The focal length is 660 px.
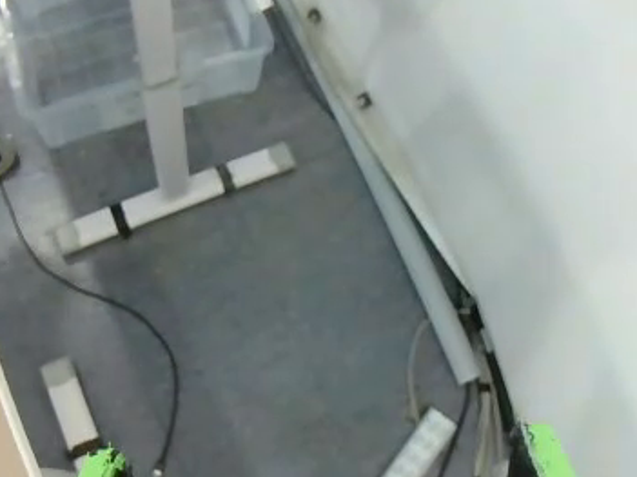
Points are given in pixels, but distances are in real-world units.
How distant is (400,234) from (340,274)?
148mm

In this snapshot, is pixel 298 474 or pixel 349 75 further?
pixel 349 75

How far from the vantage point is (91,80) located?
1.35 m

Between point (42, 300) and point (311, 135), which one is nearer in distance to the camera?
point (42, 300)

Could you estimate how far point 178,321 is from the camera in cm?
121.4

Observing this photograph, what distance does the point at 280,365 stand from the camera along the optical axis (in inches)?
47.85

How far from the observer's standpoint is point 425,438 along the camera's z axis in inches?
47.53

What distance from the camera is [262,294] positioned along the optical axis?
1.26 m

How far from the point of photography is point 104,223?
125.8 centimetres

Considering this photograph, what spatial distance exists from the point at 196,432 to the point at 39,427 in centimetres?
29.7

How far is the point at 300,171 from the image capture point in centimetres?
137.7

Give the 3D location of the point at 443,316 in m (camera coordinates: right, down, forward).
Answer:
(0.246, 0.151, 1.269)

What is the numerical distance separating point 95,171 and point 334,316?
0.57 meters

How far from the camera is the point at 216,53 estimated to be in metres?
1.40

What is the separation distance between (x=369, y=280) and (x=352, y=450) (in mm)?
340

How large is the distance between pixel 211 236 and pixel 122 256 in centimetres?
18.0

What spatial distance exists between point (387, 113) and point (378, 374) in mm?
502

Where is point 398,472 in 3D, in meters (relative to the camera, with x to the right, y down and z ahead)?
(0.152, 0.437, 1.176)

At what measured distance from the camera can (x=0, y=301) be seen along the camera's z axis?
46.08 inches

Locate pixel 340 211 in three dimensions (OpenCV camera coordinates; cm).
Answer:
(4.5, -5.7, 135.9)
